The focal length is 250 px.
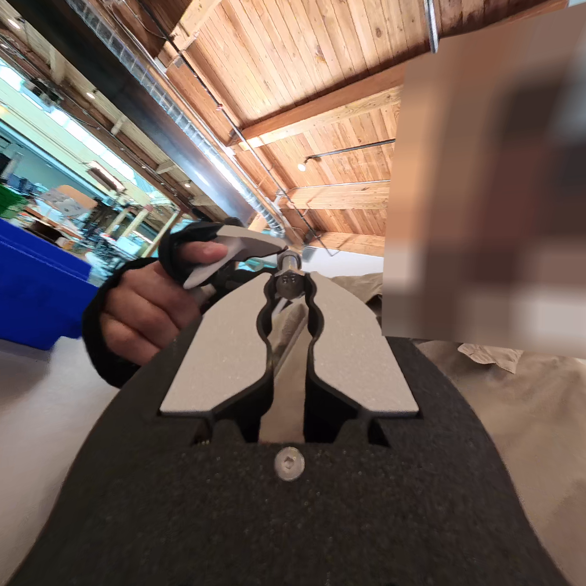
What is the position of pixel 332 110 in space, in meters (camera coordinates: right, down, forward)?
(0.400, -1.829, 2.469)

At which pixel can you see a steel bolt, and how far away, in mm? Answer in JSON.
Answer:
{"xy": [287, 284], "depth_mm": 130}

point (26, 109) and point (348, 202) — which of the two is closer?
point (348, 202)

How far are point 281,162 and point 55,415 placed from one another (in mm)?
4475

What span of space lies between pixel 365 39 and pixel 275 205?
268.1 cm

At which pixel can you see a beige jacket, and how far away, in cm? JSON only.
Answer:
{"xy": [537, 421], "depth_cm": 26.2}

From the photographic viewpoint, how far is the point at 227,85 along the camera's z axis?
3.323m

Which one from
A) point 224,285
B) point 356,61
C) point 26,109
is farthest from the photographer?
point 26,109

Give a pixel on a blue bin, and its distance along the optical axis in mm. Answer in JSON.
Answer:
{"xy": [38, 285], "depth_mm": 292}

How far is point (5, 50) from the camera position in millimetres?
4419

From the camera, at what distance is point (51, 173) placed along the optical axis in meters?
4.976

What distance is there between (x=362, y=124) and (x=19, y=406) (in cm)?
343.6

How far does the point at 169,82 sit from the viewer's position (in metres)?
3.092

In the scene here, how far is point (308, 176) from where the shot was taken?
4.089 metres

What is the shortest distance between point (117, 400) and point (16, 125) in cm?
765.2

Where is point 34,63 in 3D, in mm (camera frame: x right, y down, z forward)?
(-4890, -4341, 4653)

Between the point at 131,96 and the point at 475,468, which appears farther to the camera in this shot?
the point at 131,96

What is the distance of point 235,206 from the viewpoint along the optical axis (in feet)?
14.994

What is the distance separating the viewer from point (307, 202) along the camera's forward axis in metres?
4.136

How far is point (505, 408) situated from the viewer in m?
0.280
